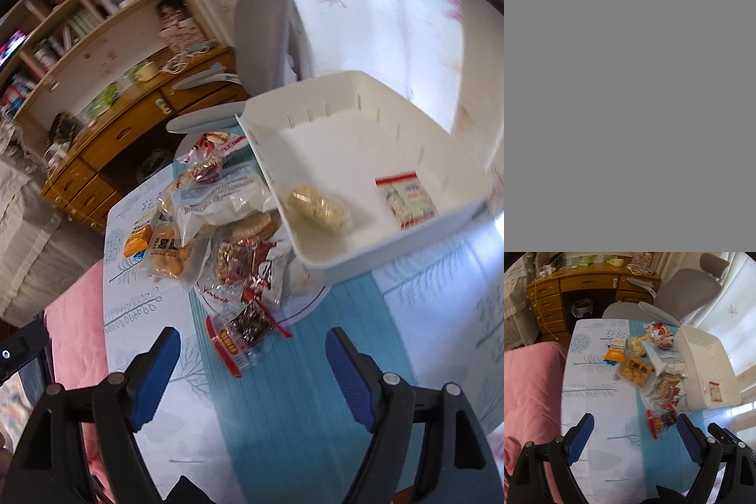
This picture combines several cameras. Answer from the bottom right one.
- In this picture, how far from the camera is the grey chair located at x=689, y=289, in m? Digits only.
= 0.495
- How far is the grey chair located at x=689, y=289 to the pale leaf-print cloth located at x=599, y=387, in m? Digits only.
= 0.724
- Looking at this photo, what's the depth of the small red-edged sachet located at x=715, y=391, in m? Digits only.
= 0.371
- Between the orange packet located at x=615, y=351 and the white plastic bin located at x=702, y=360, how far is it, in m? Digits only.
= 0.380
- Find the distance between the white plastic bin located at x=702, y=360 and the camera. Answer in m. Digits only.
= 0.449
- In the actual world, the small red-edged sachet located at x=715, y=391 is how far from point x=639, y=484, in m? Digits only.
= 0.411
- From the camera's viewpoint, is the pale leaf-print cloth located at x=599, y=387 closer in than point x=648, y=283?
= yes
